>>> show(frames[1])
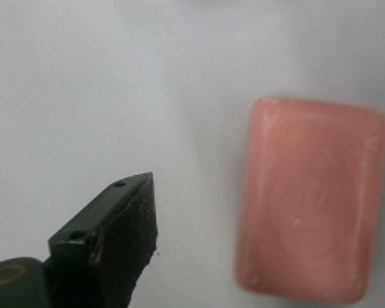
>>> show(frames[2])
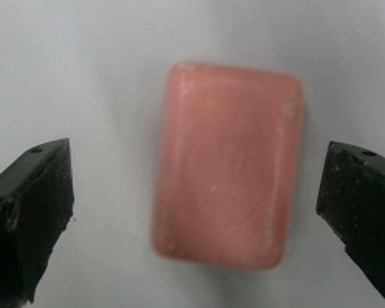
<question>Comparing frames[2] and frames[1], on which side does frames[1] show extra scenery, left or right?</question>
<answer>left</answer>
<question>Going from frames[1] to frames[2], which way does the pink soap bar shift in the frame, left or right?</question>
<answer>left</answer>
